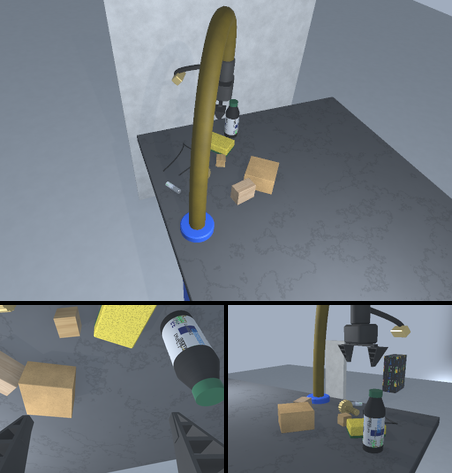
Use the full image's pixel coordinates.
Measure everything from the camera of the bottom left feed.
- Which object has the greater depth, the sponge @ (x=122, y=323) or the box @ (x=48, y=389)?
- The box.
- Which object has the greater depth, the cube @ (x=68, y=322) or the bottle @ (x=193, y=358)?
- The cube.
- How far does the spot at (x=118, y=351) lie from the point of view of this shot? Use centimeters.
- Approx. 31.7 centimeters.
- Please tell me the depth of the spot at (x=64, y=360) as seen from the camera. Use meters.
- Approx. 0.328 meters.
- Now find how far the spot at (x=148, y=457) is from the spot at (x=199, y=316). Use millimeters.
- Approx. 525 millimeters.
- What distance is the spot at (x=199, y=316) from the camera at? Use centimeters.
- Approx. 27.4 centimeters.
